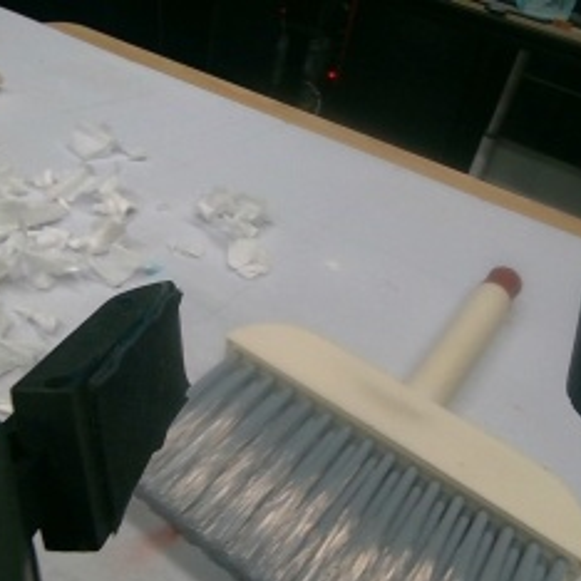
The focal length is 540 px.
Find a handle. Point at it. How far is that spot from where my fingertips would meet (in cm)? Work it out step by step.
Where the fingertips would meet: pixel (377, 329), depth ≈ 11.2 cm
Handle: pixel (435, 378), depth ≈ 25.8 cm
Forward = object depth - fingertip depth = 25.8 - 11.2 = 14.6 cm
Right of the fingertips ≈ 4.0 cm
Down from the fingertips ≈ 3.2 cm
Distance = sqrt(forward^2 + right^2 + down^2) = sqrt(14.6^2 + 4.0^2 + 3.2^2) = 15.5 cm
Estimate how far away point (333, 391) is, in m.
0.228
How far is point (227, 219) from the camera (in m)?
0.345
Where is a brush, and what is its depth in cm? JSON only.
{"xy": [328, 482], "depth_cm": 20.8}
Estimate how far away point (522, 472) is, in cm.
20.7
